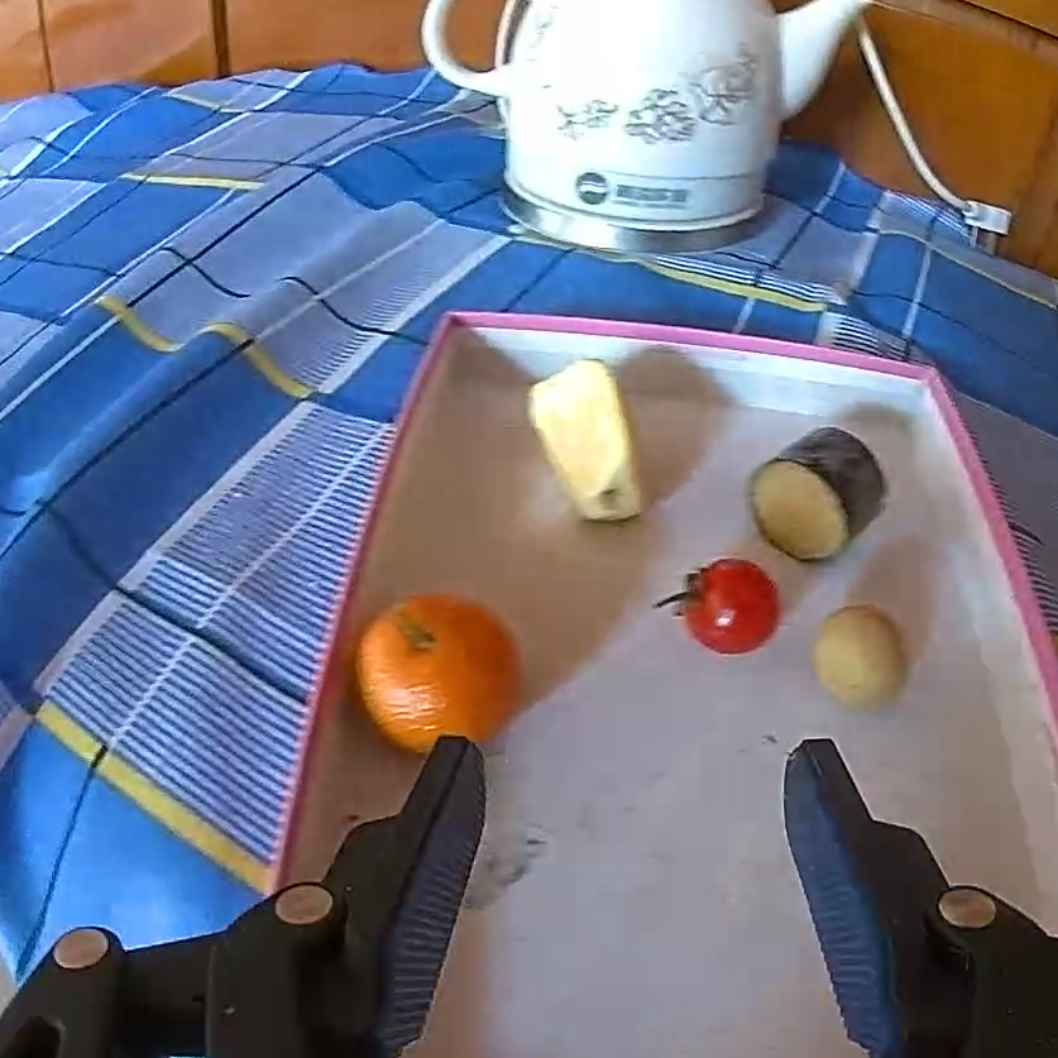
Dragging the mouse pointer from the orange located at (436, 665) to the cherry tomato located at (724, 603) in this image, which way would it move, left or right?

right

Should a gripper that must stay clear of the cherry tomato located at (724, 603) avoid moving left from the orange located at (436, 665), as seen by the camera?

no

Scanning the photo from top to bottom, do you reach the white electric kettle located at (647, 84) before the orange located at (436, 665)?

yes

